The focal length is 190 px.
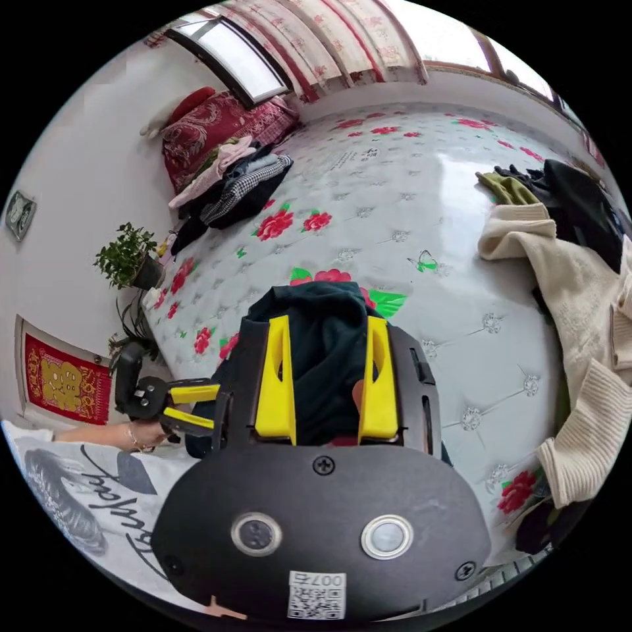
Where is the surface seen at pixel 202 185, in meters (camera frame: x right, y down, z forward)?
(-0.418, -0.495, 0.489)

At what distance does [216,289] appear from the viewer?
594 mm

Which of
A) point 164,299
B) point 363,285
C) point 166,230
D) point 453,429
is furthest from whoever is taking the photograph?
point 166,230

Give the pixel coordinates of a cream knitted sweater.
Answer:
(580, 309)

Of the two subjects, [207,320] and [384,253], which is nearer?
[384,253]

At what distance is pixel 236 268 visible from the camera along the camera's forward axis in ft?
1.92

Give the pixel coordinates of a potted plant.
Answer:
[129, 257]

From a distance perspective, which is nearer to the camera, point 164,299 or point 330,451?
point 330,451

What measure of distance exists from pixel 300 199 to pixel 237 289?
405 millimetres

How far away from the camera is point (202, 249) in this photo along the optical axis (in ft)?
2.67

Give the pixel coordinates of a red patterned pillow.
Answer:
[216,125]

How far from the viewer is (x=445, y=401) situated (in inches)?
9.17

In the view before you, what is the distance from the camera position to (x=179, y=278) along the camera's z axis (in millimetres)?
816

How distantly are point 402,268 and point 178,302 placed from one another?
895 millimetres

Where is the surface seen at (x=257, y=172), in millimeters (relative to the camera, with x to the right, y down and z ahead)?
(-253, -626, 607)

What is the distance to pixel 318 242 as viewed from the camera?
1.538 ft

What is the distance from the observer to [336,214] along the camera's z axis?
1.605ft

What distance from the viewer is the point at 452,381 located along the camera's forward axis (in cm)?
23.9

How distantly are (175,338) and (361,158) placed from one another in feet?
3.46

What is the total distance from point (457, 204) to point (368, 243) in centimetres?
28.1
